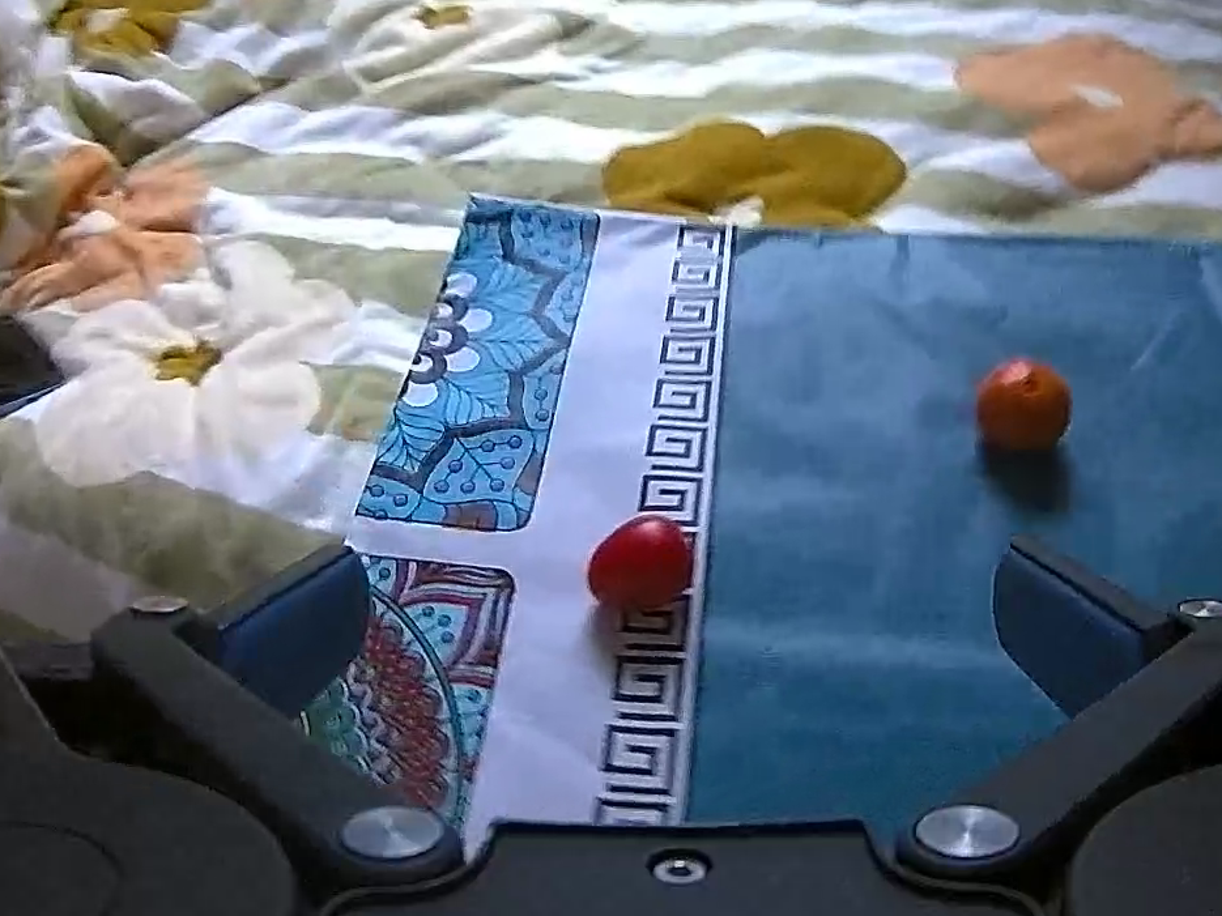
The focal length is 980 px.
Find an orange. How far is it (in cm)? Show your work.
Position in the image: (1026, 407)
Opposite edges: (1023, 359), (1023, 450)
Size in pixels = 450 − 359 = 91 px
Actual size ≈ 3.3 cm
Depth = focal length × actual size ÷ size in pixels = 980 × 3.3 ÷ 91 = 35.5 cm
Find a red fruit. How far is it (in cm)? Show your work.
Position in the image: (642, 566)
Opposite edges: (590, 562), (693, 562)
Size in pixels = 693 − 590 = 103 px
Actual size ≈ 3.3 cm
Depth = focal length × actual size ÷ size in pixels = 980 × 3.3 ÷ 103 = 31.4 cm
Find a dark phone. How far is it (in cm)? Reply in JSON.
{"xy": [11, 365], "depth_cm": 67.6}
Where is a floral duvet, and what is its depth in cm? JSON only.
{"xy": [213, 158], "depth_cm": 89.5}
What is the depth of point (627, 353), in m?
0.400
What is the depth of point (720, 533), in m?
0.334
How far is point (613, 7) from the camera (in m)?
1.079
